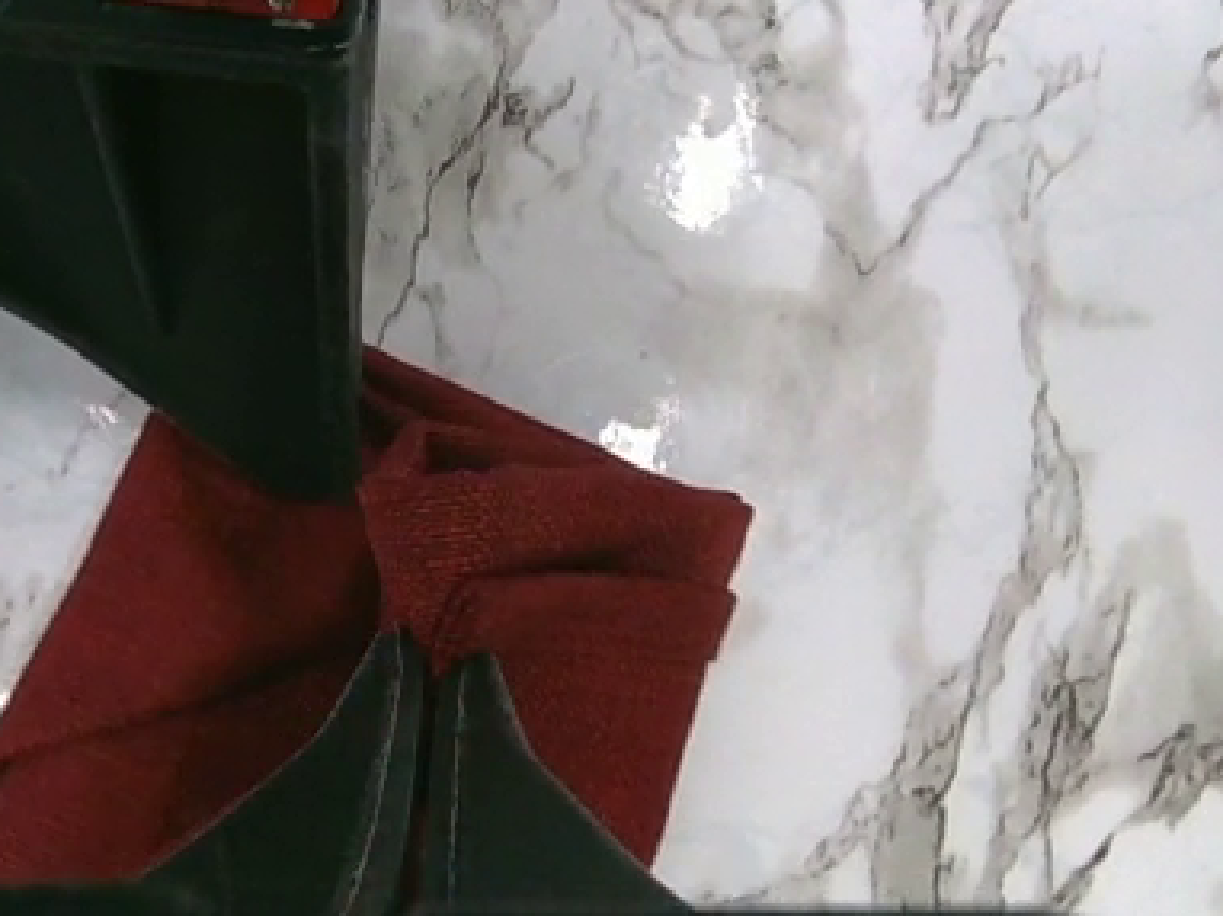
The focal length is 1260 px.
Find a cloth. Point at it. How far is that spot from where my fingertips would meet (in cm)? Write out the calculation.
Where the fingertips would meet: at (444, 679), depth ≈ 14.9 cm
Cloth: at (222, 610), depth ≈ 18.1 cm
Ahead = object depth − fingertip depth = 18.1 − 14.9 = 3.2 cm
Right of the fingertips ≈ -3.3 cm
Down from the fingertips ≈ -0.6 cm
Distance = √(ahead² + right² + down²) = √(3.2² + (-3.3)² + (-0.6)²) = 4.6 cm
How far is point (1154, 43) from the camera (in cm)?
23.2
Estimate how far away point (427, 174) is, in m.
0.201
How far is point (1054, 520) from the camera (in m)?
0.224
